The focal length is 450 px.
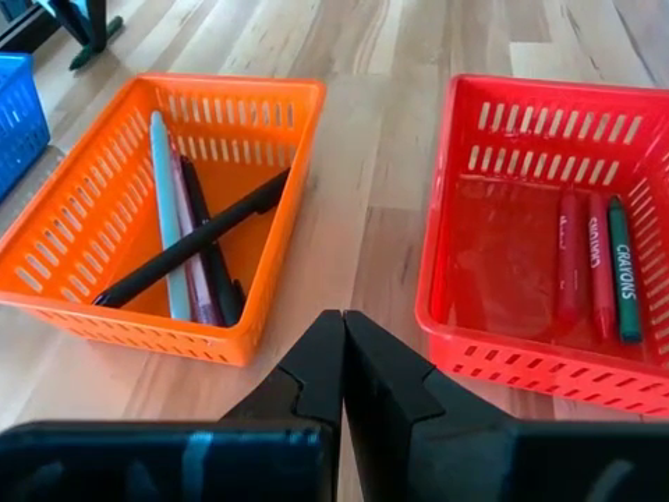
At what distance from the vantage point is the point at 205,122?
258 millimetres

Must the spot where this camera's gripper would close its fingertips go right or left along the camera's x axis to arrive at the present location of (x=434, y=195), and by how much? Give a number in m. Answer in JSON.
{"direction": "right", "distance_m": 0.036}

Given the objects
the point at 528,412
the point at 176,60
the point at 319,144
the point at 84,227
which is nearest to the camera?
the point at 528,412

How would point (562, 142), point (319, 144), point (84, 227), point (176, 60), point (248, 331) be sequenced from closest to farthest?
point (248, 331) → point (84, 227) → point (562, 142) → point (319, 144) → point (176, 60)

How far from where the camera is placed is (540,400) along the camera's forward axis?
189mm

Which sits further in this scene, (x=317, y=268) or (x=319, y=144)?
(x=319, y=144)

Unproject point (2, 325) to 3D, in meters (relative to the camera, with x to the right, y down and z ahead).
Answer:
(-0.167, 0.037, 0.214)

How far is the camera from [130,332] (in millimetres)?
176

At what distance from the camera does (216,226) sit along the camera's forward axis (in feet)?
0.73

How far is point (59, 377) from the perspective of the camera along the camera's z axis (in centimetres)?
19.7

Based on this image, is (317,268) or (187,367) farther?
(317,268)

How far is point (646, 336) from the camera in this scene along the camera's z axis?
0.20 m

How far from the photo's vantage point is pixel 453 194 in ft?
0.85

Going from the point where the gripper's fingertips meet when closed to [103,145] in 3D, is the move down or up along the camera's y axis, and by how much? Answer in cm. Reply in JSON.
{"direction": "up", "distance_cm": 7.4}

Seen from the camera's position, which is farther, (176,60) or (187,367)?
(176,60)

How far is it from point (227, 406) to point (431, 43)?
317 millimetres

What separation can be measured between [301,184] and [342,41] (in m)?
0.22

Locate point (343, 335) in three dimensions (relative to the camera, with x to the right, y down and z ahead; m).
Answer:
(0.002, 0.017, 0.089)

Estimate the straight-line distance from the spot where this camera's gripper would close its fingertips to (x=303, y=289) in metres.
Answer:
0.12

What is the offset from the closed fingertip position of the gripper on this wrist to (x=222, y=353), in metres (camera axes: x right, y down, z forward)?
(-0.048, 0.021, 0.069)

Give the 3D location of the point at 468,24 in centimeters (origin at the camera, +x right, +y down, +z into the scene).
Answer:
(11.2, -19.0, 38.5)

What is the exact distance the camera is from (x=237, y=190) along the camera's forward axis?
264mm

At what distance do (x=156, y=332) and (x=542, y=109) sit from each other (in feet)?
0.70

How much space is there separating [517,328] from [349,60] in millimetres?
247

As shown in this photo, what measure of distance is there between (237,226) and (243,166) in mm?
46

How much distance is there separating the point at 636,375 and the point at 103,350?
0.698ft

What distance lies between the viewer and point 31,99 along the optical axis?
277 millimetres
